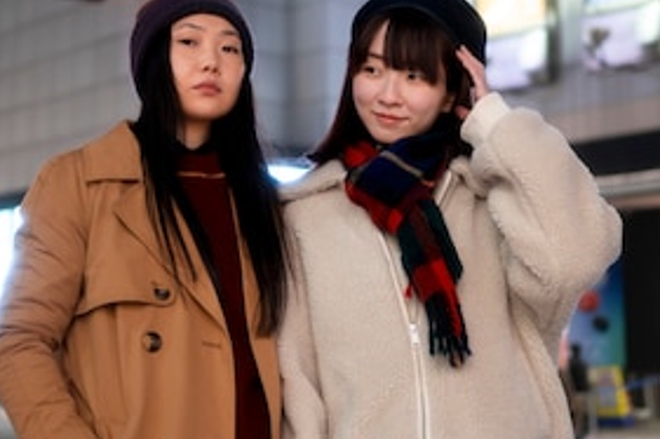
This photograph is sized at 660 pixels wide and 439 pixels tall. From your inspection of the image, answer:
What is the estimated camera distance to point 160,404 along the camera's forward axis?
2822 millimetres

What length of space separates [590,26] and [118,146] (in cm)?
2649

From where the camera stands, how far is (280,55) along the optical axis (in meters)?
41.1

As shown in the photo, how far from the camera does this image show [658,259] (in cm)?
3258

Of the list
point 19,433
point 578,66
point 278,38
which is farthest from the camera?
point 278,38

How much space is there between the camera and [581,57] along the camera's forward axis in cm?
2949

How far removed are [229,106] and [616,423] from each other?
91.3ft

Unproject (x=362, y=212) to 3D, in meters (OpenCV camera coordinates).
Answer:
(0.07, -0.01, 2.99)

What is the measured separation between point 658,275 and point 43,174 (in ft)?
100

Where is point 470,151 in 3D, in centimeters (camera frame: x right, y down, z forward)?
(29, -14, 303)

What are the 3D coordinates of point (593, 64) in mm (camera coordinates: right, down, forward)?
(5123, -3016, 28890)

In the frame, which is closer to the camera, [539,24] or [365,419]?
[365,419]

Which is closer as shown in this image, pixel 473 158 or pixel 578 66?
pixel 473 158

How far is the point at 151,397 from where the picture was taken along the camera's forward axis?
2.83m

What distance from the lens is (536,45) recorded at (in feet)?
98.3

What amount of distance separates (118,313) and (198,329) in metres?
0.16

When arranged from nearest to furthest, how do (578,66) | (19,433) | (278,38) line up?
1. (19,433)
2. (578,66)
3. (278,38)

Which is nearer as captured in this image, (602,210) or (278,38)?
(602,210)

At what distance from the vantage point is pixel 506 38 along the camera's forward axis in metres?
30.7

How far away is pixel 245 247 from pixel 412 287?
0.37 meters

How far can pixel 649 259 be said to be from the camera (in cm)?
3280

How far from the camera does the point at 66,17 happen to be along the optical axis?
45.8 m

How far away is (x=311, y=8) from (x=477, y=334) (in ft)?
125
